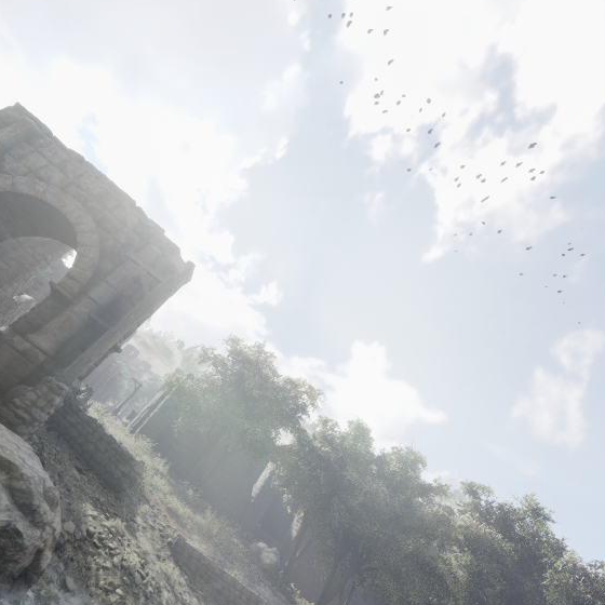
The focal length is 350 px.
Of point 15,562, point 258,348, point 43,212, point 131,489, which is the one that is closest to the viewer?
point 15,562

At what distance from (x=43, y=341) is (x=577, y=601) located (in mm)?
25745

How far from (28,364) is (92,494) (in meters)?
3.68

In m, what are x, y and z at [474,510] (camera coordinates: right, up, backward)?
(11.80, -14.21, -23.76)

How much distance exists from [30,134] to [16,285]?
40.3 feet

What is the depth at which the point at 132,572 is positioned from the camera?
6984mm

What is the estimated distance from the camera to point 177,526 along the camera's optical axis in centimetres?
1086

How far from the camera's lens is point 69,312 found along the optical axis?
9931mm

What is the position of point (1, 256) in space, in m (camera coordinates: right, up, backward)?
(-16.60, 2.55, -19.27)

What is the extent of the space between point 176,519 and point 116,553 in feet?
15.3

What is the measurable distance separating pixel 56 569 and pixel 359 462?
1293 centimetres

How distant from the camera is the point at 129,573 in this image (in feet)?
22.8

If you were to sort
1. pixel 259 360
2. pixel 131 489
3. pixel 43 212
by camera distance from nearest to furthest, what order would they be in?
pixel 131 489, pixel 43 212, pixel 259 360

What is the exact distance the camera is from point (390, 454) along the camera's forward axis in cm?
1657

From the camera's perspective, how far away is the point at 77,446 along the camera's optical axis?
30.9 feet

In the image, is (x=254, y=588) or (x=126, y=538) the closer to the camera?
(x=126, y=538)

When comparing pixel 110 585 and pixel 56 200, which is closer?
pixel 110 585

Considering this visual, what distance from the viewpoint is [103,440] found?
382 inches

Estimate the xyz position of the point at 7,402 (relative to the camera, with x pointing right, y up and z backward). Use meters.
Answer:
(-6.98, -2.36, -8.32)

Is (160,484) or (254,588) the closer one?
(254,588)

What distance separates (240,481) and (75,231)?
74.1 ft

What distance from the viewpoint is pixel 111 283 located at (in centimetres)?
1061

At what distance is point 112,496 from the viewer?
30.0 feet
